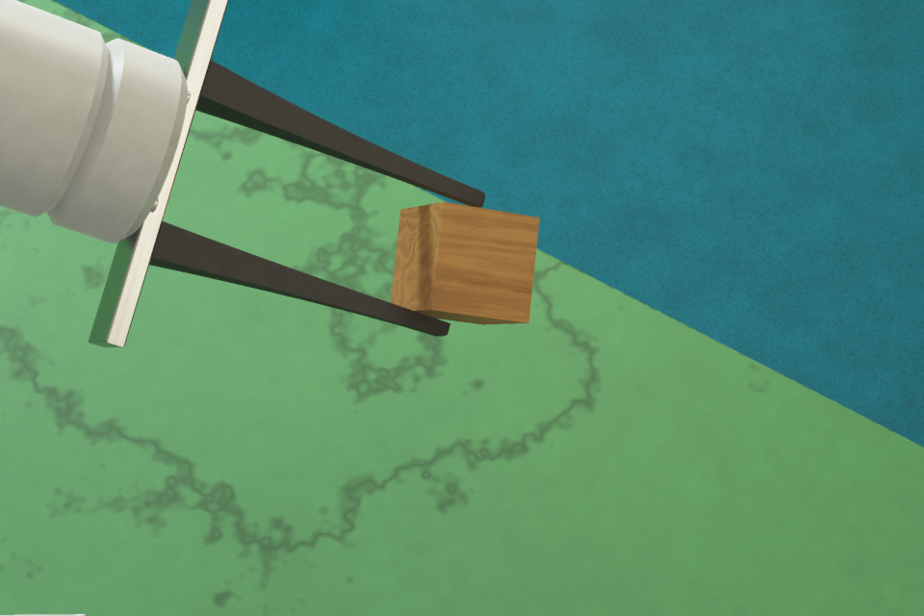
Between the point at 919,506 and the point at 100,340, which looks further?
the point at 919,506

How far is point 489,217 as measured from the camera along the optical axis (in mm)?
610

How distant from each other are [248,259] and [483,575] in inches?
8.49

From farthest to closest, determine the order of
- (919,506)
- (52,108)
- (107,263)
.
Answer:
(107,263) → (919,506) → (52,108)

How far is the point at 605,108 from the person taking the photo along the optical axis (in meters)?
1.874

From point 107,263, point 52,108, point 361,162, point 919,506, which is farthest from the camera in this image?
point 107,263

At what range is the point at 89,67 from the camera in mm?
546

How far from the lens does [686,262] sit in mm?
1761

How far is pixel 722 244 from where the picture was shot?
177.1 cm

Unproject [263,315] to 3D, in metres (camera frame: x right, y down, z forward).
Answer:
(-0.088, 0.003, 0.824)

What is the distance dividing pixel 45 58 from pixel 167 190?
0.057 meters

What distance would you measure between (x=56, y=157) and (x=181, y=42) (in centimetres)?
7.1

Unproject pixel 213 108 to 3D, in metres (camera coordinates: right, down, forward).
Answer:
(-0.078, -0.063, 0.589)

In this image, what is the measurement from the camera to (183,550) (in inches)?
29.87

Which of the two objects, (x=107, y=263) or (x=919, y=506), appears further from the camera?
(x=107, y=263)

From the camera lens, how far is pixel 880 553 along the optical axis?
0.747m

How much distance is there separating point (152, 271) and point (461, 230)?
27.2cm

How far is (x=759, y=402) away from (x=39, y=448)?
304 mm

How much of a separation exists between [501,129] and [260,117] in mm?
1285

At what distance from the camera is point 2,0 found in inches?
21.54

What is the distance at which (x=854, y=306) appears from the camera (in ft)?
5.661

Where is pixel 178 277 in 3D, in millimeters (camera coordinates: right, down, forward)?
(-127, -14, 838)
